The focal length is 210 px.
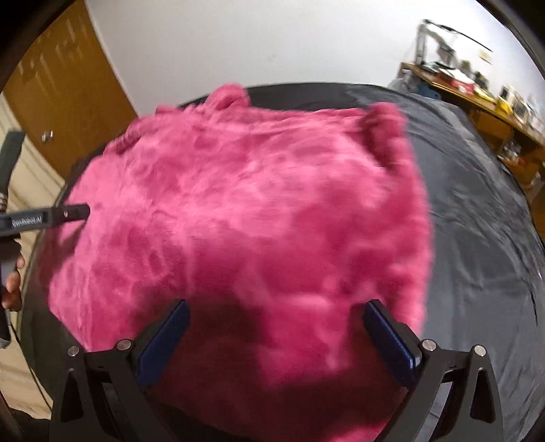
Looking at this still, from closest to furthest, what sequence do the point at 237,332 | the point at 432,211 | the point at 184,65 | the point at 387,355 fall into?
the point at 387,355 < the point at 237,332 < the point at 432,211 < the point at 184,65

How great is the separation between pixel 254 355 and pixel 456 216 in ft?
0.61

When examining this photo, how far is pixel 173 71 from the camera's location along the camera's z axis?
982 millimetres

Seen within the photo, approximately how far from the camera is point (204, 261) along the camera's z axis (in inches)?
4.16

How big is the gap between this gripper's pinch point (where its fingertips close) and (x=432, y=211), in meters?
0.14

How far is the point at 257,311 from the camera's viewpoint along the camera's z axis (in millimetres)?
94

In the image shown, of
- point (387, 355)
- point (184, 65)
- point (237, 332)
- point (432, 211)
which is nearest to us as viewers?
point (387, 355)

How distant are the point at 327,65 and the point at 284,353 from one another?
147.9cm

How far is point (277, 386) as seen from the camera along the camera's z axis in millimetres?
77

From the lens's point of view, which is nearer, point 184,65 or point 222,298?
point 222,298

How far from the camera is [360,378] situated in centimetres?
7.3

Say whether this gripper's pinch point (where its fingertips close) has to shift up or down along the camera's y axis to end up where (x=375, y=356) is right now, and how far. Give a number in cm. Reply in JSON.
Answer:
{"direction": "down", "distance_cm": 2.1}

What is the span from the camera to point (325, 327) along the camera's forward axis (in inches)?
3.50

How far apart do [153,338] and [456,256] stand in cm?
19.6

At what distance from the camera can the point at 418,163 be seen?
0.575 feet

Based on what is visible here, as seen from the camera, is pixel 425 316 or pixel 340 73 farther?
pixel 340 73

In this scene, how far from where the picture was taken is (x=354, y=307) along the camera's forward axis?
9.3cm

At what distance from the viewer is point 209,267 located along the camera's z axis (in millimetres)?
105

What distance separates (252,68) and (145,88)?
823 mm

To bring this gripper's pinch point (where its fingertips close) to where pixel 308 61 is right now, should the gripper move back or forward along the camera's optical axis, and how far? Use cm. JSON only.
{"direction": "forward", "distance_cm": 84.6}

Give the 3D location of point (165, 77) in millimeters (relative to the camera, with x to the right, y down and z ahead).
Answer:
(-782, -1108, 1012)

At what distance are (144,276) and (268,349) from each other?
0.274 ft

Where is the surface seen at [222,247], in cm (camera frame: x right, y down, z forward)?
(-2.8, 0.7, 10.6)

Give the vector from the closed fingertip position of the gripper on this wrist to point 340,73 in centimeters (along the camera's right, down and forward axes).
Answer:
(41.9, -108.5, 89.4)

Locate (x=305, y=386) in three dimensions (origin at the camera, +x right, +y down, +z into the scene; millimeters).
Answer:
(13, 69, 76)

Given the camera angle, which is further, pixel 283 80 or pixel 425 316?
pixel 283 80
